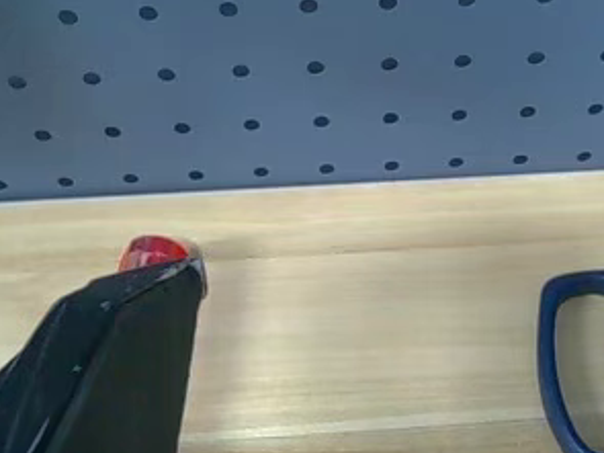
The point at (244,410) and the point at (91,222): which is further from the camera? point at (91,222)
10 cm — is the point at (351,54) closer than that to the camera? Write 1 for yes and 0 for no. 0
Need depth of the point at (500,355) from the camera. (in cm) 25.4
Find the distance between the point at (244,376) and the camera. (in cm) 26.2
please estimate depth for the point at (306,93)
(in cm) 27.4
Give me the range from the camera to the point at (316,66). (in cm) 26.7
How far apart, point to point, are the point at (306,93) and the point at (244,410) (cm)? 10.5
